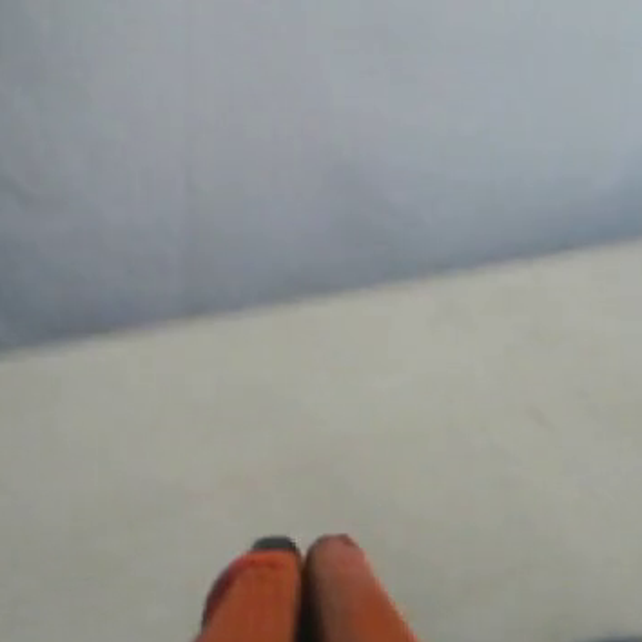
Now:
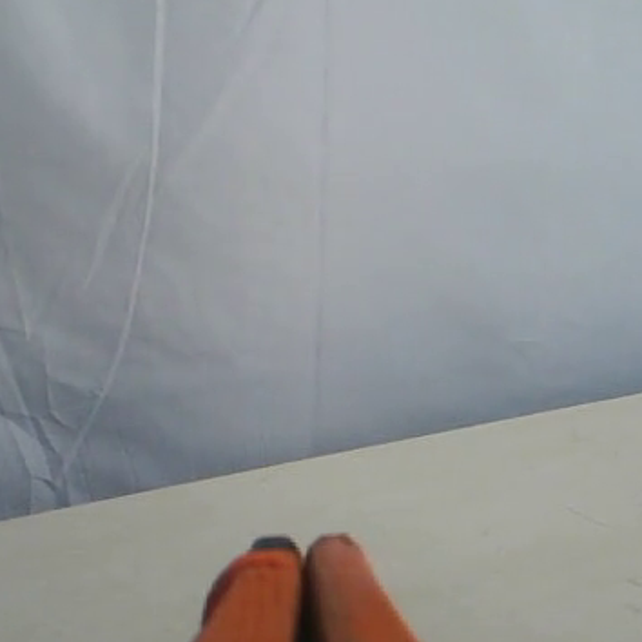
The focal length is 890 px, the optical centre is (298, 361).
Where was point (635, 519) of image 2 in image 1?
[511, 394]
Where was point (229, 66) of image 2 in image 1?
out of view
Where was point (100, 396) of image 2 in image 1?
out of view
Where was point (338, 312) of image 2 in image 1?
[217, 167]
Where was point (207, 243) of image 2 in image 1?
[70, 75]
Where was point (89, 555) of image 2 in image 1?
out of view
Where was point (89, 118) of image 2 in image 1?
out of view
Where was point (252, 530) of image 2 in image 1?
[117, 399]
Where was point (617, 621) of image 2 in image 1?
[489, 495]
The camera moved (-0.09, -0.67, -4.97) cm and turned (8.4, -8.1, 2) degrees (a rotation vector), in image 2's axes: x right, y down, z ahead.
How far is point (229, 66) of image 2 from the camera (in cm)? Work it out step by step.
In image 1: out of view, so can't triangulate
Depth ≈ 68.6 cm
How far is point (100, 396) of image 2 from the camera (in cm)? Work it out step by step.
In image 1: out of view, so can't triangulate
Depth ≈ 80.0 cm
